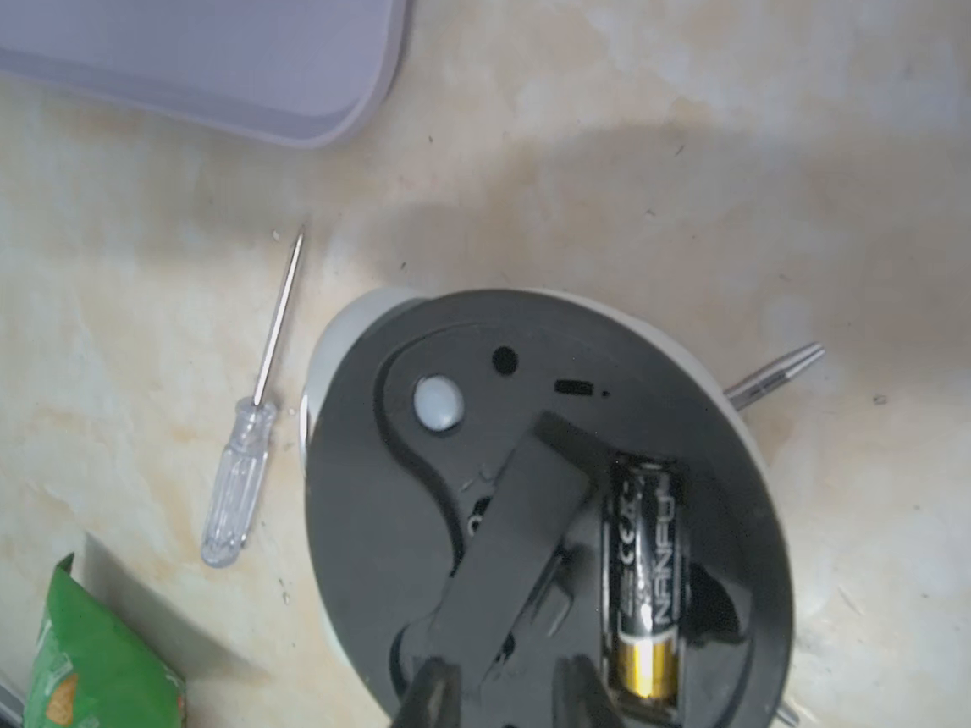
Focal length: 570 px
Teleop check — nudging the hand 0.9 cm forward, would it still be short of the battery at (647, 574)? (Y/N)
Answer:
Y
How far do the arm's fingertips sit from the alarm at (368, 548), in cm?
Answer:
5.6 cm
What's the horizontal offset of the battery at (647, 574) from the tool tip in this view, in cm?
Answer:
2.7 cm right
